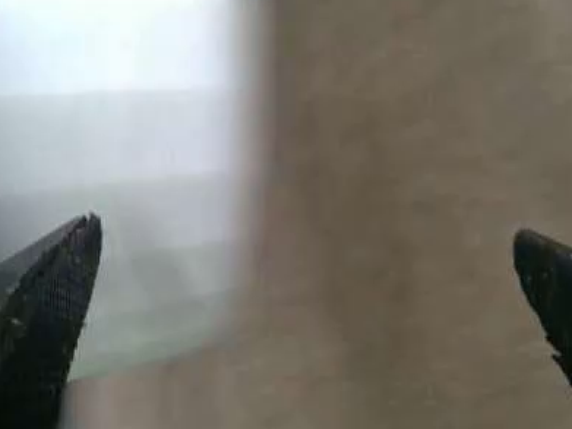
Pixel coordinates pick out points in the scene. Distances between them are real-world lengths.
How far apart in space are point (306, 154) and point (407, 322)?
17.0 centimetres

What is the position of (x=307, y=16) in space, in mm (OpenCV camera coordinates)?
(22, -162, 524)

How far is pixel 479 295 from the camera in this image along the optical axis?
1.176 ft

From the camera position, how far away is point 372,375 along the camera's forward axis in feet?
1.311

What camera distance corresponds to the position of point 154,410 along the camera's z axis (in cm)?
57.6

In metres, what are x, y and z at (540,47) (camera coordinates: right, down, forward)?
(0.185, -0.092, 0.364)

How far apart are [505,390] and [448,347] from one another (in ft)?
0.144

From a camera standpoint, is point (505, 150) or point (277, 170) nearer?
point (505, 150)

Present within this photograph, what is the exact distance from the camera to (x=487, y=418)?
1.115ft

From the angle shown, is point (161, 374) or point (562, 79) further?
point (161, 374)

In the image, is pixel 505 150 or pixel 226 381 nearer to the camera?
pixel 505 150

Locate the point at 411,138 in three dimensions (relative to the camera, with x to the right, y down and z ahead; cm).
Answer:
(10.6, -4.9, 41.8)

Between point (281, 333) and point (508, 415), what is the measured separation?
0.208 meters

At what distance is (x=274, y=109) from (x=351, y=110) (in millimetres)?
104

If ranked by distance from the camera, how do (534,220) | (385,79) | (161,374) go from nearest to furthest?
(534,220)
(385,79)
(161,374)

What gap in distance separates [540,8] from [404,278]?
7.17 inches

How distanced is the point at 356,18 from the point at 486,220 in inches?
8.09

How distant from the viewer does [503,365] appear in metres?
0.340

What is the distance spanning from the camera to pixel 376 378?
0.396m

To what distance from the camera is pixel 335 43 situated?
49.3 cm

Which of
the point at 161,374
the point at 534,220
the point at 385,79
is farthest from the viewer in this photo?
the point at 161,374

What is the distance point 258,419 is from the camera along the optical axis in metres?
0.467

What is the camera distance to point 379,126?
44.1cm
